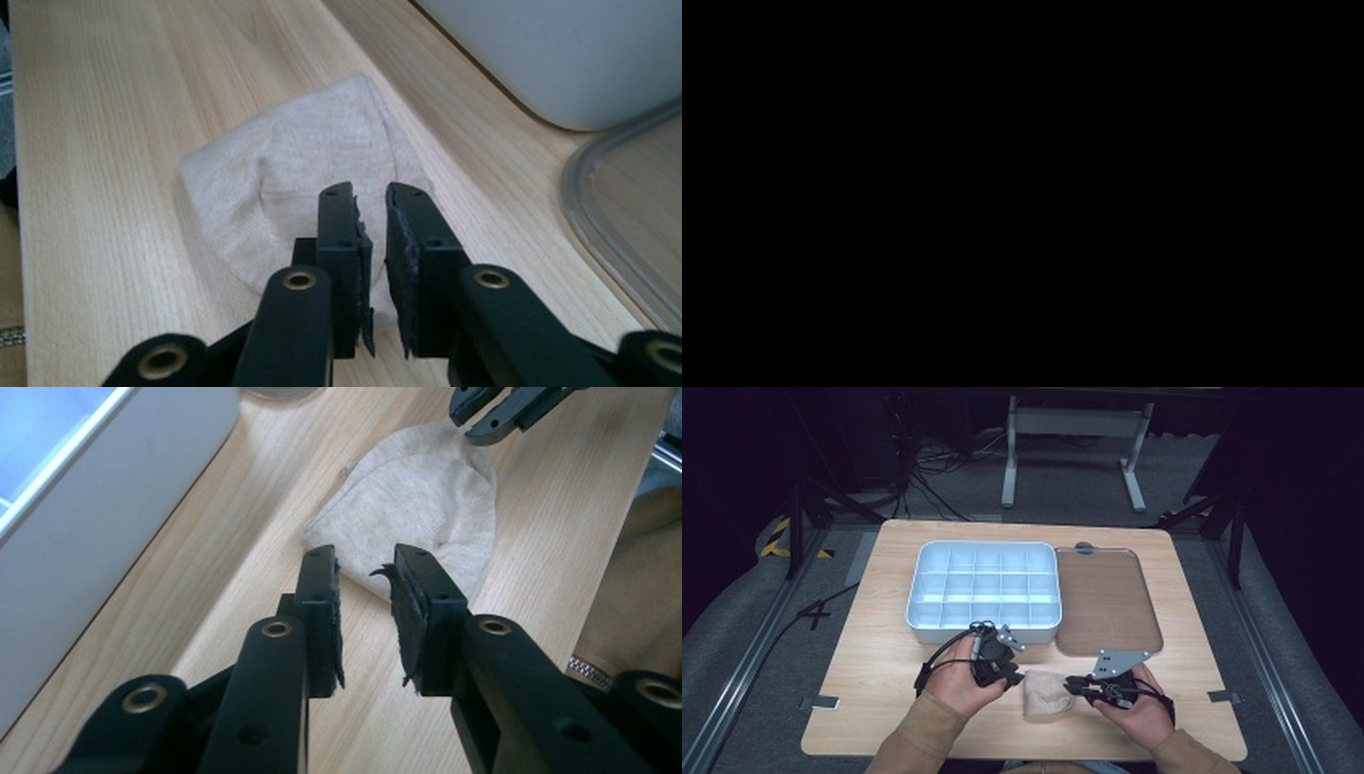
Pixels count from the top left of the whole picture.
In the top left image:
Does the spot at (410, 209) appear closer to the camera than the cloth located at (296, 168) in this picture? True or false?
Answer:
true
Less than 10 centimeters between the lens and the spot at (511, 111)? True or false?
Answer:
false
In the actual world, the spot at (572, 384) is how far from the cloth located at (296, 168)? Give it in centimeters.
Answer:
10.7 centimeters
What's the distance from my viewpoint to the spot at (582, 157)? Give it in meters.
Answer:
0.168 meters
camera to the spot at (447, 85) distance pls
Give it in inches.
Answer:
7.9 inches
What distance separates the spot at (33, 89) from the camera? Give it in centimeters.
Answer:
20.3 centimeters
